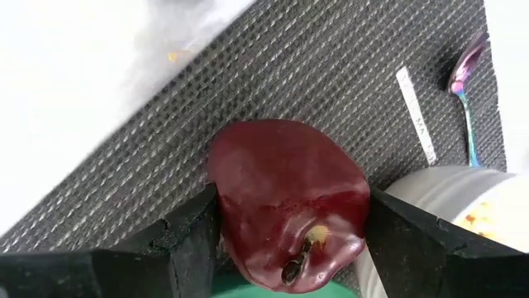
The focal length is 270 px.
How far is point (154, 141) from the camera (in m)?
0.138
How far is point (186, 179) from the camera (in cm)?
15.3
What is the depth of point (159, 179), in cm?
14.6
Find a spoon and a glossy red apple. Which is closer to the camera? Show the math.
Spoon: at (467, 61), depth ~ 20.0 cm
Glossy red apple: at (289, 179), depth ~ 8.7 cm
Comparison: 8.7 < 20.0
Answer: glossy red apple
